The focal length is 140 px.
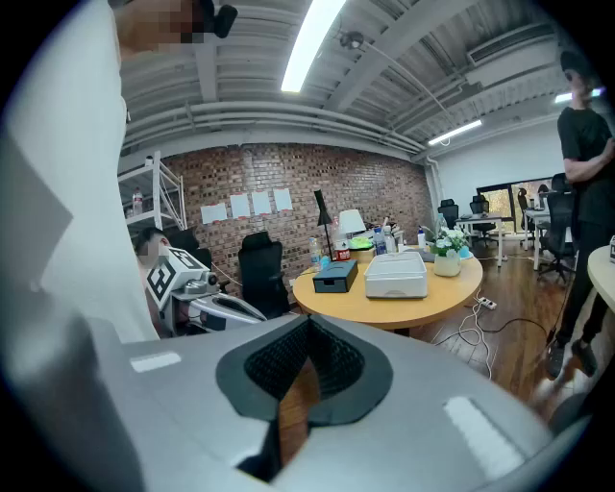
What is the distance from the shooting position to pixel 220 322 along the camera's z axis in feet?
0.51

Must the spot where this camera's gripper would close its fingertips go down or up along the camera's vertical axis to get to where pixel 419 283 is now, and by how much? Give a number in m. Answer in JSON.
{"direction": "down", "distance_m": 0.066}

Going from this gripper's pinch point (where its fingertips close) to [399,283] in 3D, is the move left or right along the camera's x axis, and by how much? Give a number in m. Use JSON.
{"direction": "right", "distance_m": 0.280}

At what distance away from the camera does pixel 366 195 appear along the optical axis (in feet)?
7.93

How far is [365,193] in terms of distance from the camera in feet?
7.89

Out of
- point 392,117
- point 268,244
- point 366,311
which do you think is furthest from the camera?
point 392,117

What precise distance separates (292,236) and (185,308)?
177.3 centimetres

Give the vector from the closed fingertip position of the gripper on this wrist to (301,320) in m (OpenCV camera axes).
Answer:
(0.001, 0.003, -0.009)

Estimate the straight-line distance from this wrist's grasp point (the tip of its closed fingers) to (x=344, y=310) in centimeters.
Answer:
37.0

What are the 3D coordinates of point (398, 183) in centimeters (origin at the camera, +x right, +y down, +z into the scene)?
(195.0, -132.9, 277.2)

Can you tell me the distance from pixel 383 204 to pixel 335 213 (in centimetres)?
115.2

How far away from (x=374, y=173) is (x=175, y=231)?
319.4 cm

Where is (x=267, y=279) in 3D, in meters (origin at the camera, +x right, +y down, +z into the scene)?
(-0.405, 0.345, 1.343)

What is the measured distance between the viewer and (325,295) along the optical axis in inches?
21.87

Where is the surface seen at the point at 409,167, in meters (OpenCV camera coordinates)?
(2.516, -1.905, 2.979)

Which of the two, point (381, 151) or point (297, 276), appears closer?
point (297, 276)

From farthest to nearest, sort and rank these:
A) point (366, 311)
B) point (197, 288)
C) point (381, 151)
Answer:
point (381, 151) > point (366, 311) > point (197, 288)

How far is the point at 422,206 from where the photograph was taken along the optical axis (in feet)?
10.53

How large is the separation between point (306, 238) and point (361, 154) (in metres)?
1.94

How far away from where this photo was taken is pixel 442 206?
2.45 metres

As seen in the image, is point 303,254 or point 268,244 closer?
point 268,244

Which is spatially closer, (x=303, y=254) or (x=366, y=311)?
(x=366, y=311)

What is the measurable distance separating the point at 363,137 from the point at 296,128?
1.20 m

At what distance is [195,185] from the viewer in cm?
141.1

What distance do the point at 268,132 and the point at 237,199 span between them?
1.10 meters

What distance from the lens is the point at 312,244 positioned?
924 mm

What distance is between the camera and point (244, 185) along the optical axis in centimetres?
165.3
